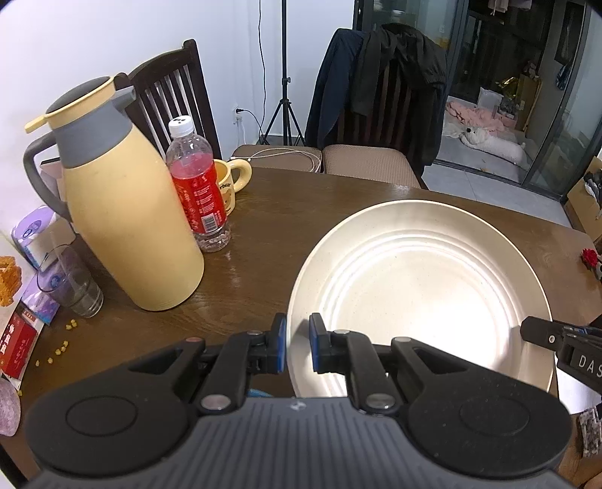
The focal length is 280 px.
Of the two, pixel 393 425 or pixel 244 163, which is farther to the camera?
pixel 244 163

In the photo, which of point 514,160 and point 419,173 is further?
point 514,160

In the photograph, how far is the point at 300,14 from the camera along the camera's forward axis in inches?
43.65

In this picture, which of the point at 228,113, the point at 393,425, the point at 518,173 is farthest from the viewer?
the point at 518,173

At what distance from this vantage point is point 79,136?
0.613 feet

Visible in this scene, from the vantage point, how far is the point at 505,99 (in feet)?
8.29

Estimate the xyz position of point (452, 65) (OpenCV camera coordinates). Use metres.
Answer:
(0.981, -1.188, 1.314)

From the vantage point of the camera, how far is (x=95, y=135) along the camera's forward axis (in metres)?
0.20

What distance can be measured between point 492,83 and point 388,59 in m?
3.21

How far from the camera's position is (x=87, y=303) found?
1.154 ft

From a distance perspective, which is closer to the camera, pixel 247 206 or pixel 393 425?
pixel 393 425

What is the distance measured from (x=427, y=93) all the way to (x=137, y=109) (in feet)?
3.34

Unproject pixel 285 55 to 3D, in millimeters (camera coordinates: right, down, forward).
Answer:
(-73, -1045, 1245)

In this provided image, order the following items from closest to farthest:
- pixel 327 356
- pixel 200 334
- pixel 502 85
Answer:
1. pixel 327 356
2. pixel 200 334
3. pixel 502 85

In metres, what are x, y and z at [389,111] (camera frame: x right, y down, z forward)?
(0.380, -0.583, 1.030)

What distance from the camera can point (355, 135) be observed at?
3.693 feet

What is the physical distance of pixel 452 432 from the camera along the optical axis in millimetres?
42

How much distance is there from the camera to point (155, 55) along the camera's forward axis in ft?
2.09

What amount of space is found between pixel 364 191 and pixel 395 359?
19.91 inches

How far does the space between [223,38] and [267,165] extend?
0.70 metres

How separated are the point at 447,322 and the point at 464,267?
1.87 inches

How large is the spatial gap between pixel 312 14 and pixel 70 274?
1.59 m

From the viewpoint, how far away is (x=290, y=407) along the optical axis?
0.06 meters
